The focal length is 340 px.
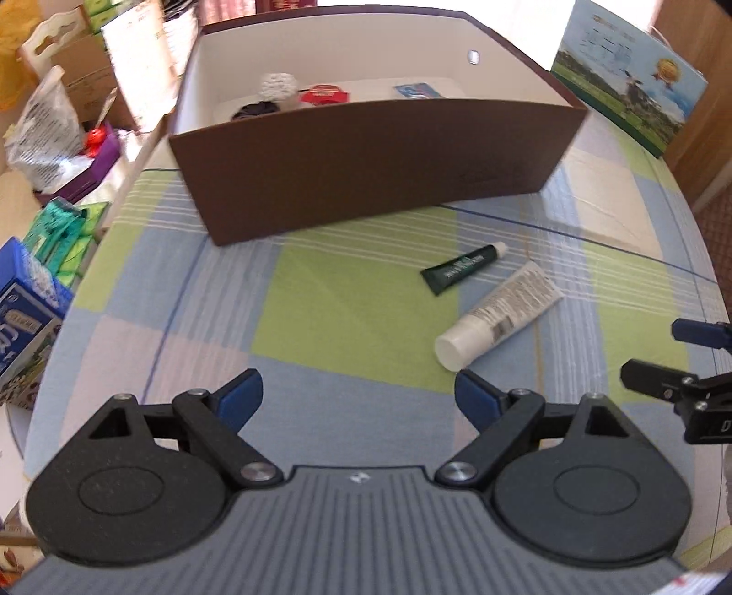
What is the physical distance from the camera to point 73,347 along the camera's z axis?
0.219 metres

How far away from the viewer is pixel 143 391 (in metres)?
0.211

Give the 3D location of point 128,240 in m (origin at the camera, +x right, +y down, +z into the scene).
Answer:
(-0.225, -0.049, 0.275)

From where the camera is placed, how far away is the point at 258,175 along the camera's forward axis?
0.716 feet

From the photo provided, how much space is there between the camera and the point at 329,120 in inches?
7.62

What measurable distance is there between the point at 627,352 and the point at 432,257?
21.7cm

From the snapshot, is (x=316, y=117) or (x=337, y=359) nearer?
(x=316, y=117)

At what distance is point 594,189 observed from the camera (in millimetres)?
350

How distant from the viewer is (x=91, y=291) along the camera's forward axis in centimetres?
24.6

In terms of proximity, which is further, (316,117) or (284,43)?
(284,43)

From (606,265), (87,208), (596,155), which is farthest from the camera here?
(87,208)

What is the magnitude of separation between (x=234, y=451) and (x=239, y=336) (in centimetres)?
18.4

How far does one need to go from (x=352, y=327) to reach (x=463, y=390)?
0.133 metres

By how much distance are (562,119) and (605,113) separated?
40.7 centimetres

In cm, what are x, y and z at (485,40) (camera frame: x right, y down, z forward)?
(15.9, -31.6, 32.3)

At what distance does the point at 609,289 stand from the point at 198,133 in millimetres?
381

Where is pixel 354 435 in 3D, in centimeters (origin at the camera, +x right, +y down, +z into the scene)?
(-0.3, 9.6, 21.2)

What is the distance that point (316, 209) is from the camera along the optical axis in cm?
27.1

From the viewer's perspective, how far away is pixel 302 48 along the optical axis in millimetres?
342

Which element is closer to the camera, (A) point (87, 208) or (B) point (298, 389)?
(B) point (298, 389)

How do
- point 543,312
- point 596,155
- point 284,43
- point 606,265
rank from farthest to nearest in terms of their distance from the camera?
point 596,155, point 284,43, point 606,265, point 543,312

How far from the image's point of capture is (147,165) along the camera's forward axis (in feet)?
1.066

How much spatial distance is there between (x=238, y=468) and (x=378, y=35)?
1.540ft
